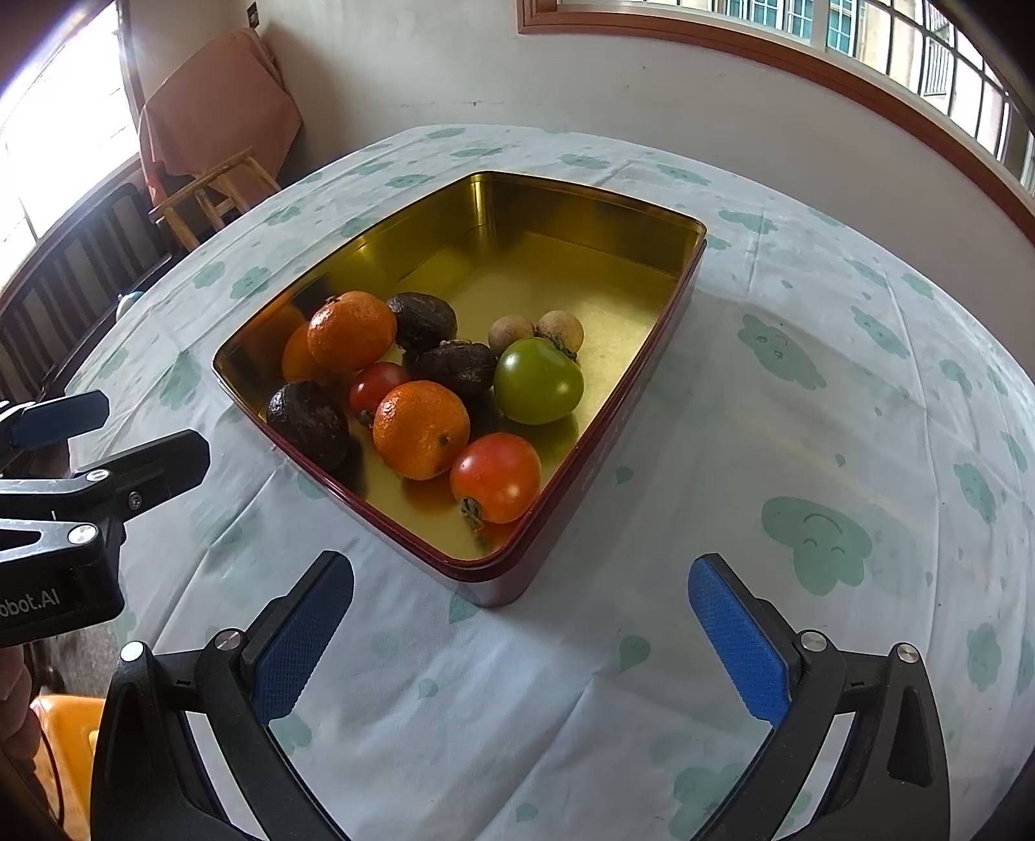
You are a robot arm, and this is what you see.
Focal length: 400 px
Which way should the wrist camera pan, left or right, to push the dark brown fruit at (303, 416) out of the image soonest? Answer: Right.
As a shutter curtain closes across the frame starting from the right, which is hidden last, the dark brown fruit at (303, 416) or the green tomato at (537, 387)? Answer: The dark brown fruit.
